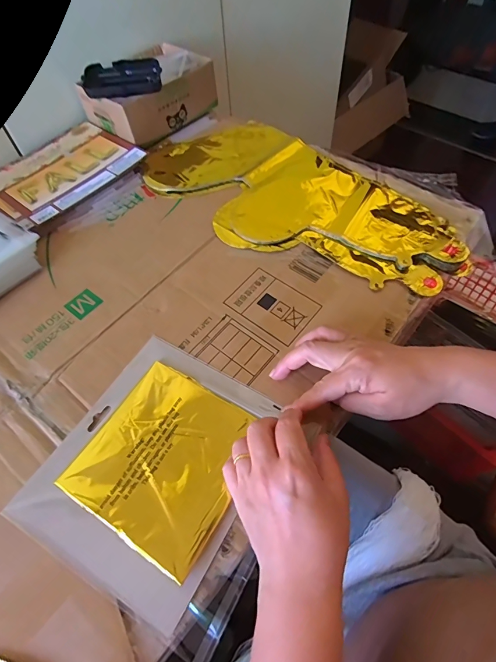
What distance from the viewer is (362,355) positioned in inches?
12.46

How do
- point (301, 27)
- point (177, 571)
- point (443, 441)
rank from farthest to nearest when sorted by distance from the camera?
point (301, 27)
point (443, 441)
point (177, 571)

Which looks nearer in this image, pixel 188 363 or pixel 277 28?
pixel 188 363

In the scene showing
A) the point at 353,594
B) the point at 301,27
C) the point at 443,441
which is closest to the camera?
the point at 353,594

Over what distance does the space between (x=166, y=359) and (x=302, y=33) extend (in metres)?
1.23

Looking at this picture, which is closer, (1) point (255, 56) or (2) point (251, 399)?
(2) point (251, 399)

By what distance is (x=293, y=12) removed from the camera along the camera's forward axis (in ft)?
3.58

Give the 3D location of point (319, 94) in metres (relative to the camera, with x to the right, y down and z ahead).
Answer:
(0.255, -0.839, 1.333)

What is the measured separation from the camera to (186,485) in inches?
12.55

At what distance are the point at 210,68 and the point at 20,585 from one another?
0.70 metres

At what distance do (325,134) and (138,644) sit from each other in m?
1.63

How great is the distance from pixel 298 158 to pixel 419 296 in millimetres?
279

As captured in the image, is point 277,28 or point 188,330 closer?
point 188,330

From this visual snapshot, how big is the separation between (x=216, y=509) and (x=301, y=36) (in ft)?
4.46

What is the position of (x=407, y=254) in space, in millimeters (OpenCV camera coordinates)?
(187, -89, 439)

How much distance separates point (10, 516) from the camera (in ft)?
1.01

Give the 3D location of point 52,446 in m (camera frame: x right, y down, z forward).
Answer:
(-0.181, 0.107, 0.347)

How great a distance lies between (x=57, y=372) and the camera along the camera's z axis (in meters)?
0.39

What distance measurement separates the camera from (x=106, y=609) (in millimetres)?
278

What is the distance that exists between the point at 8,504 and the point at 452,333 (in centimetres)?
66.2

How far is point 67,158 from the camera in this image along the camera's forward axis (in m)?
0.58

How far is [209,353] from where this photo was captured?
39.2 cm

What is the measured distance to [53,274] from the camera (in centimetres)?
46.1
